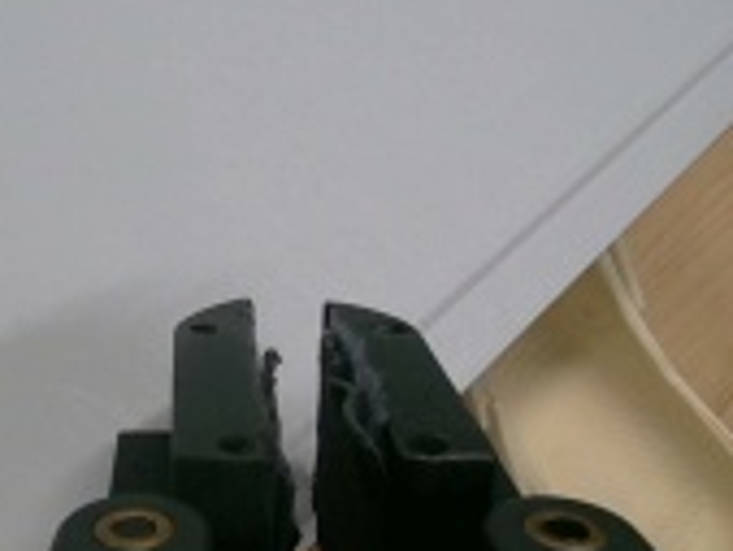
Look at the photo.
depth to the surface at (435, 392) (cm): 8.9
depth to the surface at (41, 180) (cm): 9.9
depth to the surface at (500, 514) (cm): 7.8
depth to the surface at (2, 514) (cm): 7.9
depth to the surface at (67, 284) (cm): 9.5
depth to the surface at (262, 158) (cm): 12.0
